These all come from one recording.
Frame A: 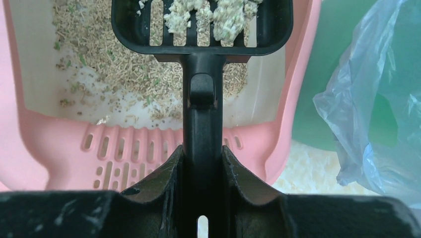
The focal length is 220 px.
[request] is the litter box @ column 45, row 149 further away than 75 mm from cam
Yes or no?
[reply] Yes
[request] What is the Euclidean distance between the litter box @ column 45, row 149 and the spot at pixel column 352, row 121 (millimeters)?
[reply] 226 mm
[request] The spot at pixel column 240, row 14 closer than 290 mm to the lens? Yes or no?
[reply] Yes
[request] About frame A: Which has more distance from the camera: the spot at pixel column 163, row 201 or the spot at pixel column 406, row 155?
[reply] The spot at pixel column 406, row 155
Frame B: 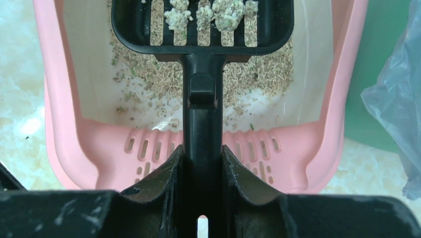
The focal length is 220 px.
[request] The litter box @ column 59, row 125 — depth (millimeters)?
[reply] 164 mm
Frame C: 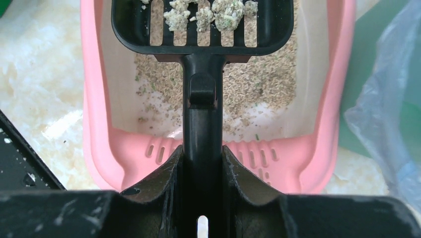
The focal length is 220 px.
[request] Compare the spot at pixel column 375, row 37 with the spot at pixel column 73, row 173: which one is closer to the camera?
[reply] The spot at pixel column 375, row 37
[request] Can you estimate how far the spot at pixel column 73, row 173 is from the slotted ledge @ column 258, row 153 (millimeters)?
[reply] 259 mm
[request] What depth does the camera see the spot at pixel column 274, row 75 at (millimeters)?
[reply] 315 mm
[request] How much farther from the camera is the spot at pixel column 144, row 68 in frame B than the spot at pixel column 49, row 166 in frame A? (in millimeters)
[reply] 129 mm
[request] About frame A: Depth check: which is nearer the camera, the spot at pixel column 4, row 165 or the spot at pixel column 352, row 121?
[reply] The spot at pixel column 4, row 165
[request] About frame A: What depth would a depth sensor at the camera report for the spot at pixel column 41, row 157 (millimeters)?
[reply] 142 mm
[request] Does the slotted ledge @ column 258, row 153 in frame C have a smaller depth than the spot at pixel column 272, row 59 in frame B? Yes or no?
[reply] Yes
